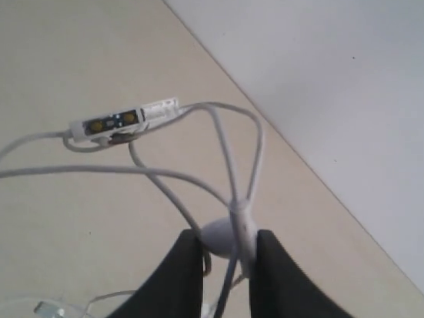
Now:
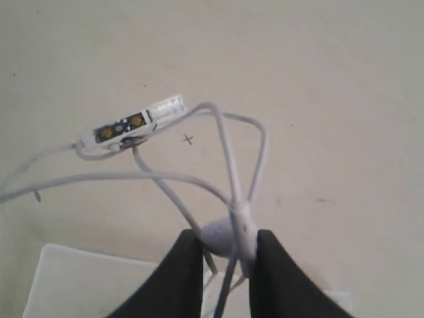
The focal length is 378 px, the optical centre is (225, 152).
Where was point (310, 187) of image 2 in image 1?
[90, 286]
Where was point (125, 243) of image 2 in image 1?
out of view
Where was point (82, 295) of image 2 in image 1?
out of view
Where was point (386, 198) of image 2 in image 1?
hidden
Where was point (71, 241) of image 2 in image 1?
out of view
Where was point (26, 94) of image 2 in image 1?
out of view
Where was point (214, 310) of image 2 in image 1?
on the gripper
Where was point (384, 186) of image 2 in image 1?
hidden
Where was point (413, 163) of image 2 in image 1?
hidden
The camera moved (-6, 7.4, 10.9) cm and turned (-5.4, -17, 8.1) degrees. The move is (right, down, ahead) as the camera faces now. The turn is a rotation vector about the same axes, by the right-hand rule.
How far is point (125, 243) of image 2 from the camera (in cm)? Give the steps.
In image 1: out of view, so can't triangulate
Estimated depth ≈ 24.2 cm
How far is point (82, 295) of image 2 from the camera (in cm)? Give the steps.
In image 1: out of view, so can't triangulate
Estimated depth ≈ 22.5 cm
